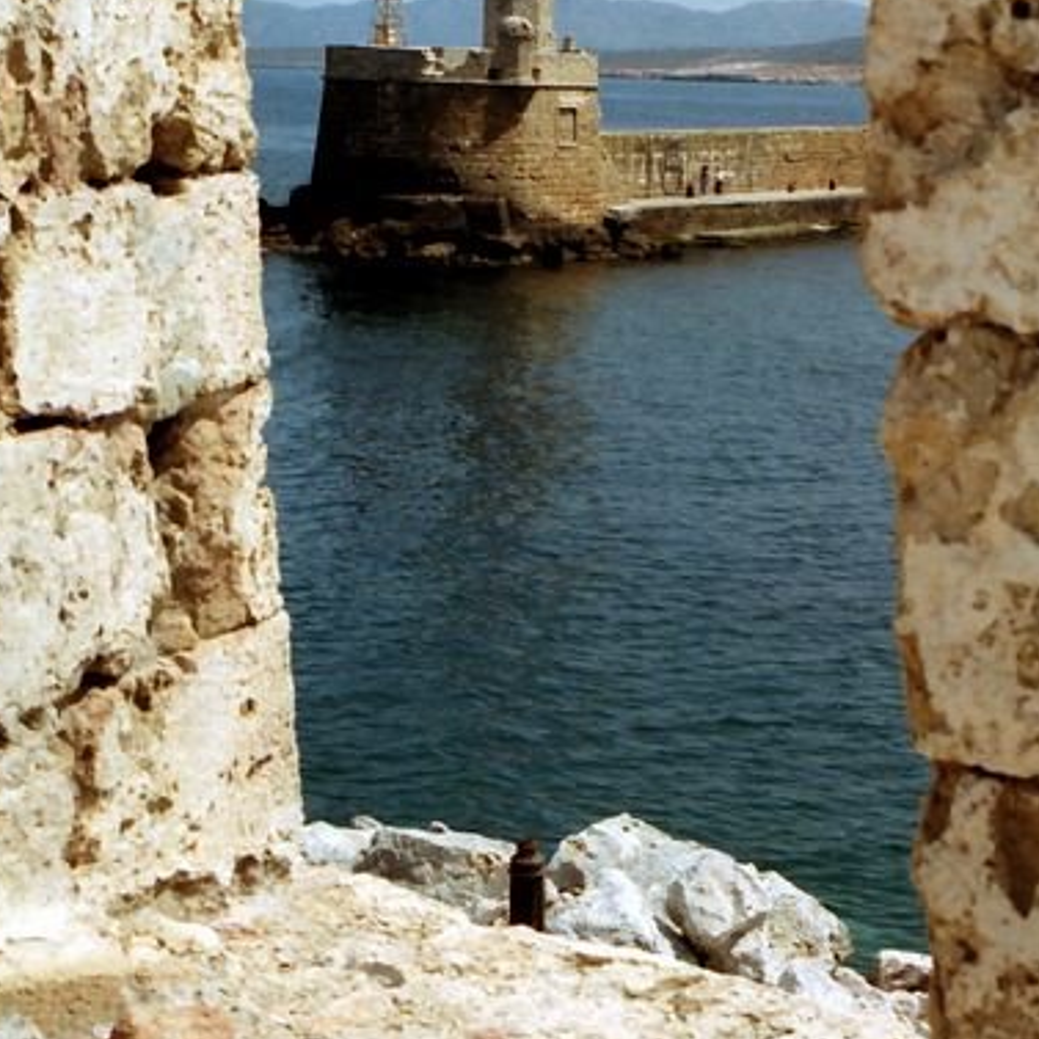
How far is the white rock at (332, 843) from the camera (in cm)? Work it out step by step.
Opposite edges: (302, 840), (370, 848)
True size ≈ 23.9 cm
Size in pixels = √((370 - 302)² + (848 - 840)²) = 68 px
Focal length ≈ 2480 px
Depth = focal length × true size / size in pixels = 2480 × 23.9 / 68 = 871.6 cm
